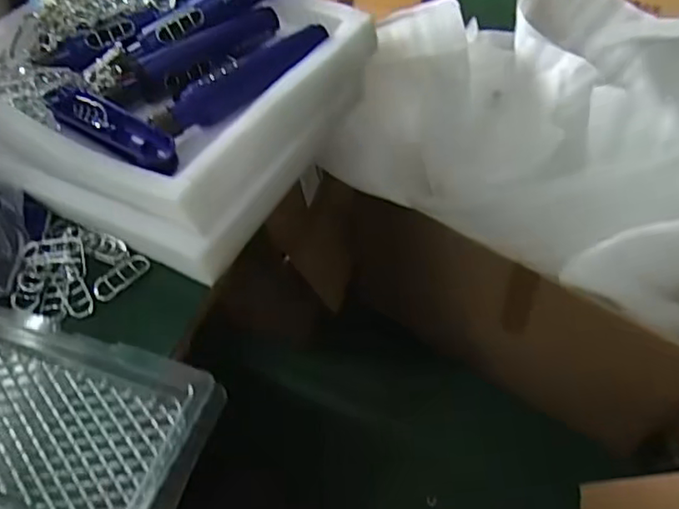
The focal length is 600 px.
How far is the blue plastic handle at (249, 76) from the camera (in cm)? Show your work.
Edge pixels: (175, 123), (324, 27)
True size ≈ 16.8 cm
Size in pixels = sqrt((324 - 175)^2 + (123 - 27)^2) = 177 px
Distance = focal length * true size / size in pixels = 600 * 16.8 / 177 = 56.9 cm
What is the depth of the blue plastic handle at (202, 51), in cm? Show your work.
Edge pixels: (106, 92), (279, 27)
True size ≈ 18.7 cm
Size in pixels = sqrt((279 - 106)^2 + (92 - 27)^2) = 185 px
Distance = focal length * true size / size in pixels = 600 * 18.7 / 185 = 60.6 cm
